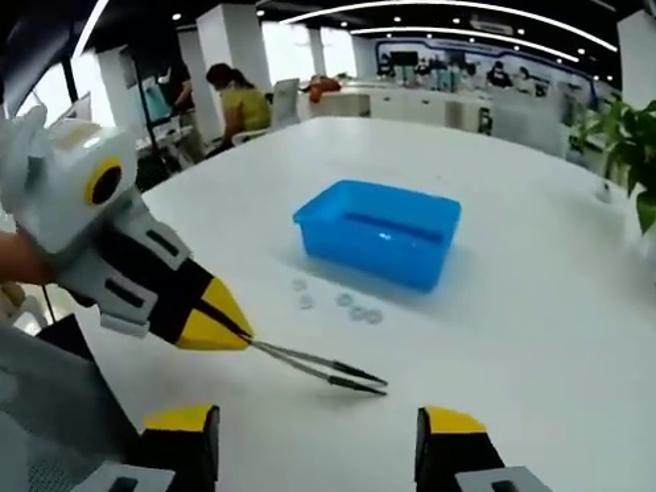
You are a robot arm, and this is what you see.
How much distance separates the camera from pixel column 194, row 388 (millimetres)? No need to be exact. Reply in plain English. The camera depth at pixel column 194, row 388 is 195 mm.
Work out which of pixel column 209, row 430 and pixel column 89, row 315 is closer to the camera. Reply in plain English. Of pixel column 209, row 430 and pixel column 89, row 315, the one in front from the camera's view is pixel column 209, row 430.
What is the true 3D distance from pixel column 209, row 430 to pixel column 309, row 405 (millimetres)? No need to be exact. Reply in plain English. Measured point to point, pixel column 209, row 430 and pixel column 309, row 405 are 125 mm apart.
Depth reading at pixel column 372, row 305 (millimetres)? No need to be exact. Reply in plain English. The distance from the camera to pixel column 372, row 305 is 261 mm.
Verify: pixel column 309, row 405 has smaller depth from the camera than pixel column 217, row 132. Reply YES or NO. YES
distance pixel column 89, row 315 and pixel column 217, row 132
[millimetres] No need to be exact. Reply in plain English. A string stretched from pixel column 89, row 315 to pixel column 217, row 132 would measure 4178 mm.
